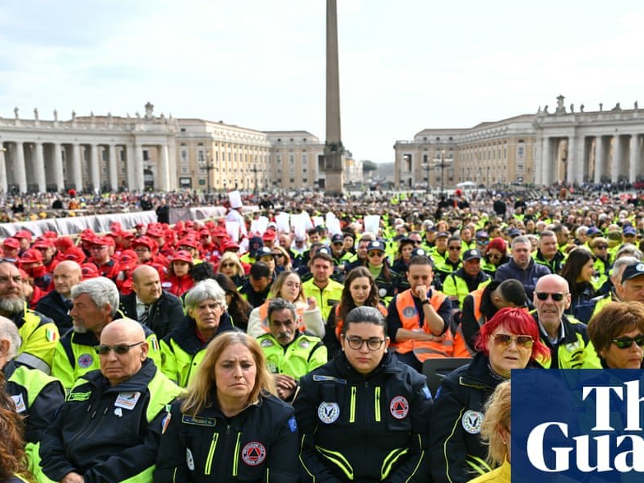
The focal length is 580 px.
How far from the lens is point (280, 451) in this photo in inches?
128

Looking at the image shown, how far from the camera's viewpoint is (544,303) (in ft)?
14.2

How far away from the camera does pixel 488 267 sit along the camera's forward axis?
29.2ft

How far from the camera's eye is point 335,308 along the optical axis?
19.9 feet

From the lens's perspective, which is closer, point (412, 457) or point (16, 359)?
point (412, 457)

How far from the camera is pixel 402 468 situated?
3.40 metres

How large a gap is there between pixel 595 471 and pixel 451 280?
576cm

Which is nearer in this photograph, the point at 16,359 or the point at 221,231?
the point at 16,359

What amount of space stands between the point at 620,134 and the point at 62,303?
3279 inches

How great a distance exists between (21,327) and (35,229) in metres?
17.1

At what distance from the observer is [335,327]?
573 centimetres

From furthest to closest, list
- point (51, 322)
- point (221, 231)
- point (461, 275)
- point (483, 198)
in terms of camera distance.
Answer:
1. point (483, 198)
2. point (221, 231)
3. point (461, 275)
4. point (51, 322)

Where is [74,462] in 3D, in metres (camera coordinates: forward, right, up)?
(3.52, -1.44, -1.29)

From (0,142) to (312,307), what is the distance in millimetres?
83073

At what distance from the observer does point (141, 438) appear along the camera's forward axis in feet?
11.6

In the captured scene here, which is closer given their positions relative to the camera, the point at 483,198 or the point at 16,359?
the point at 16,359

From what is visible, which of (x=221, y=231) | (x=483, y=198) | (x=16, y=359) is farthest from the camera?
(x=483, y=198)

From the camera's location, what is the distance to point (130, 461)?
11.1ft

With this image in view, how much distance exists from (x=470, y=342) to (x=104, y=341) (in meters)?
3.08

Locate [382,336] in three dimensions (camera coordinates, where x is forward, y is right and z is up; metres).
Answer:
(3.48, 0.37, -0.58)

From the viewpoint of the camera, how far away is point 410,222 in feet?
60.4

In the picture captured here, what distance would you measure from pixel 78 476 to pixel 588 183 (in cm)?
7757

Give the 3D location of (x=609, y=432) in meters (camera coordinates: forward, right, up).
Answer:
(1.40, 0.73, -0.48)
